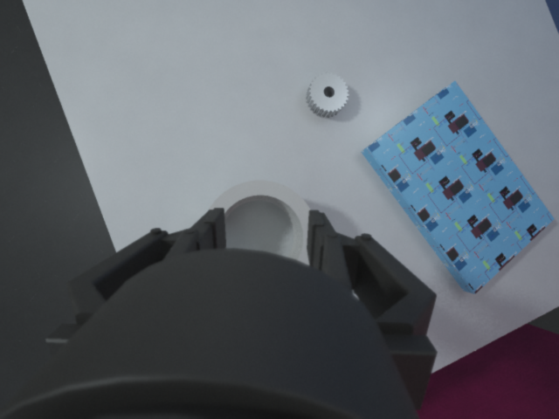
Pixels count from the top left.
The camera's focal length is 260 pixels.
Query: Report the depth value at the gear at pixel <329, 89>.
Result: 0.280 metres
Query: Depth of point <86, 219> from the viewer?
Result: 0.805 metres
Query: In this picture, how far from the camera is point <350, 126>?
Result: 0.291 metres
